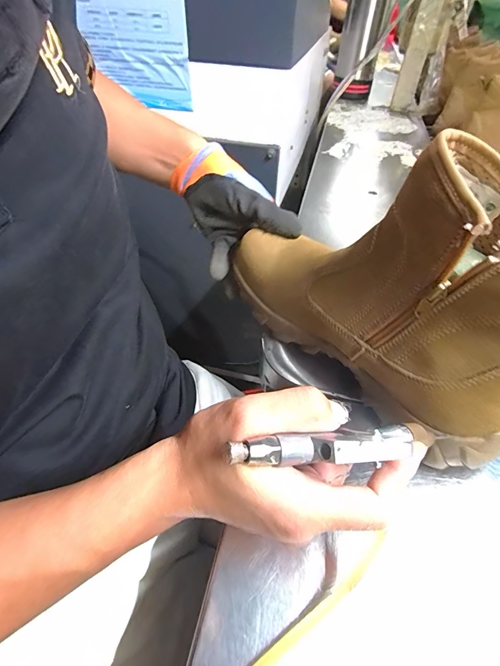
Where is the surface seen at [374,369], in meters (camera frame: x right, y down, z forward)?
(0.088, 0.026, 0.247)

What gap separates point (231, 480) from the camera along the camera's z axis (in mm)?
161

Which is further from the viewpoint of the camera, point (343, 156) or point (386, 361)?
point (343, 156)

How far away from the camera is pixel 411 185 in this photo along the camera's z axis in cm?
19.7

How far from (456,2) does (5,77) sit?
3.704 feet

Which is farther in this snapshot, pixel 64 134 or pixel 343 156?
pixel 343 156

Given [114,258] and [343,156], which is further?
[343,156]

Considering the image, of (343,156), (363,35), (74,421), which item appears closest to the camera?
(74,421)

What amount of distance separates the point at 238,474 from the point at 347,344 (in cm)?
13.7

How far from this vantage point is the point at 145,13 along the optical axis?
0.55m

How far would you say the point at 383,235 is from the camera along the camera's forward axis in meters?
0.22

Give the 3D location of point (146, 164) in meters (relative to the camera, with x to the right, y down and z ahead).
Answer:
(-0.112, -0.182, 0.375)

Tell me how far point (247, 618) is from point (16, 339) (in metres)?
0.19

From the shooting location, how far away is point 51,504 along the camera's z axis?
0.17 m

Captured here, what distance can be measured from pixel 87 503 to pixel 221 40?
695mm

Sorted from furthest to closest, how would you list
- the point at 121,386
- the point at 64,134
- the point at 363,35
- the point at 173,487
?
the point at 363,35 > the point at 121,386 > the point at 64,134 > the point at 173,487

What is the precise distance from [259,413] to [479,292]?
0.415 ft

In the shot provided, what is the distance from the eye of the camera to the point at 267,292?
31.4 cm

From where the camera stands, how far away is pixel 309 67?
1039mm

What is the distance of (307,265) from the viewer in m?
0.29

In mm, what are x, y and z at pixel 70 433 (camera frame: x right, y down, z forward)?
(-118, 67, 230)

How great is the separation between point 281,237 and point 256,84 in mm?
1057

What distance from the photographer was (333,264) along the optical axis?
264 mm
